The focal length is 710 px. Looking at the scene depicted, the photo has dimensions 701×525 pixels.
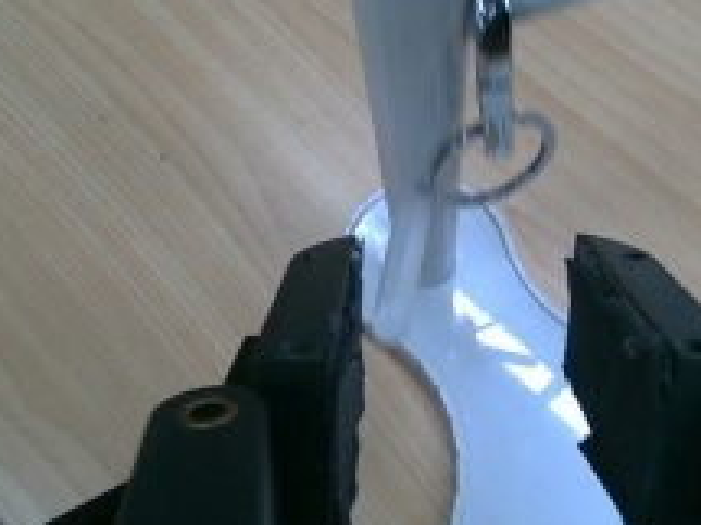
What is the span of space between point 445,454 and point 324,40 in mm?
169

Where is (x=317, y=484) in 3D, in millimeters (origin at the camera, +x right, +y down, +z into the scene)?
(-3, 24, 76)

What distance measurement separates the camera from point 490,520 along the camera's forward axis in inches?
8.20

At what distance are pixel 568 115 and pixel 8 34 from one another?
236 mm

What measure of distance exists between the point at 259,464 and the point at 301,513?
1.7 centimetres

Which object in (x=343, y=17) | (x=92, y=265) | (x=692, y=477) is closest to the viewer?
(x=692, y=477)

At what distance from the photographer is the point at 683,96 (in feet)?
0.851

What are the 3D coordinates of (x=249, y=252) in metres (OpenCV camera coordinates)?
(-0.036, -0.004, 0.260)

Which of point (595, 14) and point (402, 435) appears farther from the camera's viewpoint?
point (595, 14)

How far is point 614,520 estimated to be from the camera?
8.03 inches

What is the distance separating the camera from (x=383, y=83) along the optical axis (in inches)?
5.16

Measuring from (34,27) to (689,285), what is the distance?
0.282 metres

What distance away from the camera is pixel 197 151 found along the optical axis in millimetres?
278

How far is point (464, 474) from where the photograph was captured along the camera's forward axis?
21.3 centimetres

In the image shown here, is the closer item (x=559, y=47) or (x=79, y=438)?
(x=79, y=438)

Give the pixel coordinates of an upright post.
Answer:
[409,60]

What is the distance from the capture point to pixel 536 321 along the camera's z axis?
0.744 feet

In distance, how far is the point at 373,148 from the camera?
268 mm

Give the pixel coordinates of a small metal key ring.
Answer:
[493, 141]
